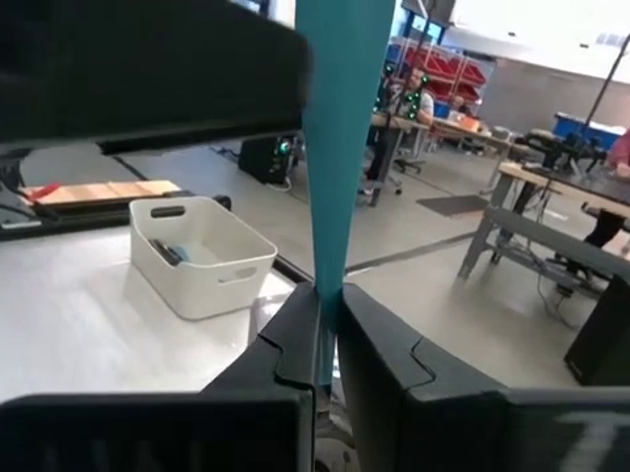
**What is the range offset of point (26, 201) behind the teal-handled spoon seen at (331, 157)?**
54 centimetres.

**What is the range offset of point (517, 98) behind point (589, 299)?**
192 centimetres.

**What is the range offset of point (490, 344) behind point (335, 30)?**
228 centimetres.

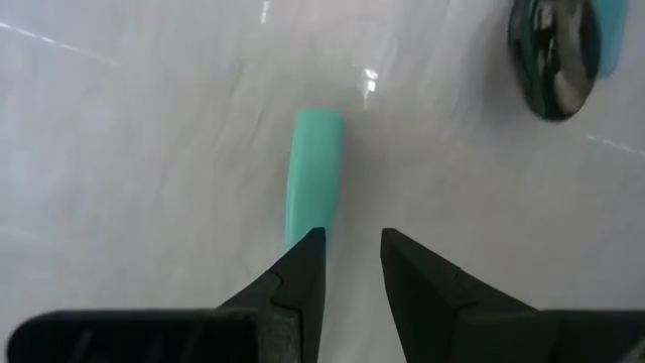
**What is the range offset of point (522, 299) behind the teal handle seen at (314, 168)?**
3 centimetres.

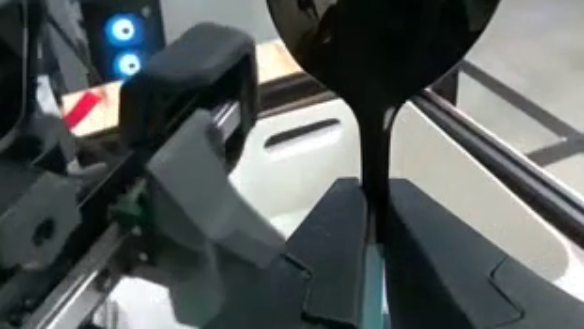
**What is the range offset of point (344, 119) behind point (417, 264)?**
37 centimetres.

